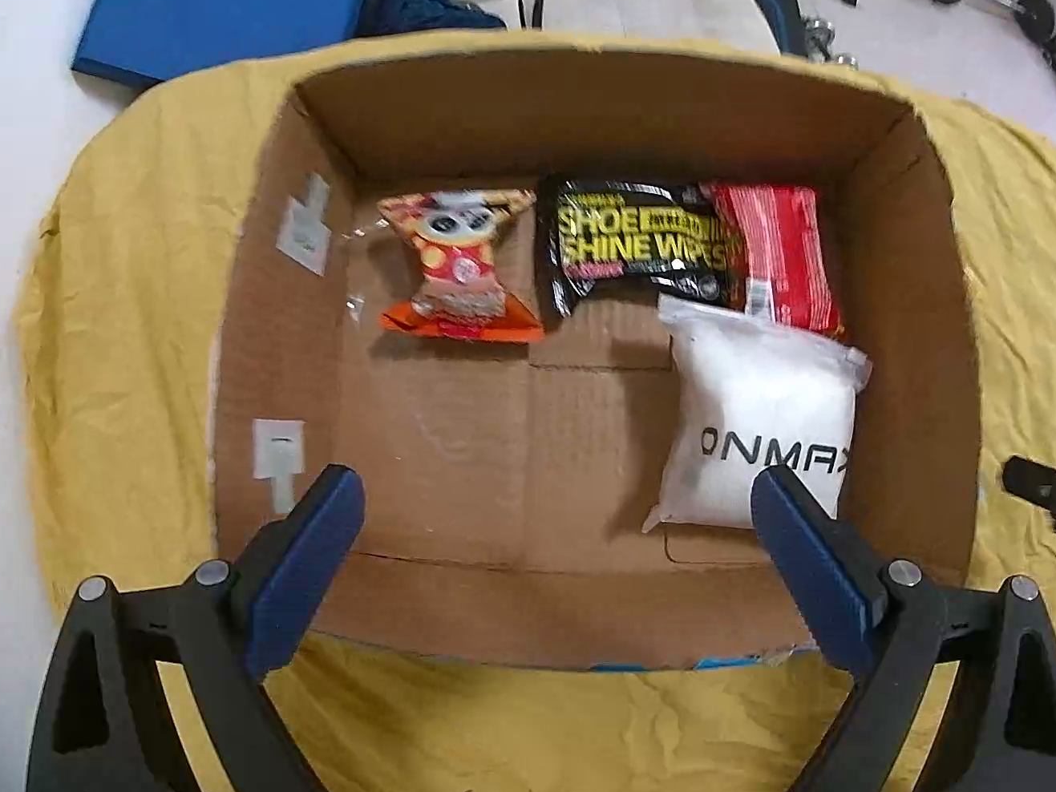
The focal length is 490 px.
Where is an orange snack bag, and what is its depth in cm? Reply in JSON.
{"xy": [451, 228], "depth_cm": 23.7}
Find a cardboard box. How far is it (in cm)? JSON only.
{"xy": [509, 467], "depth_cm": 26.4}
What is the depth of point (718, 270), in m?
0.277
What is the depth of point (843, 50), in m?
1.214
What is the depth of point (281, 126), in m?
0.204
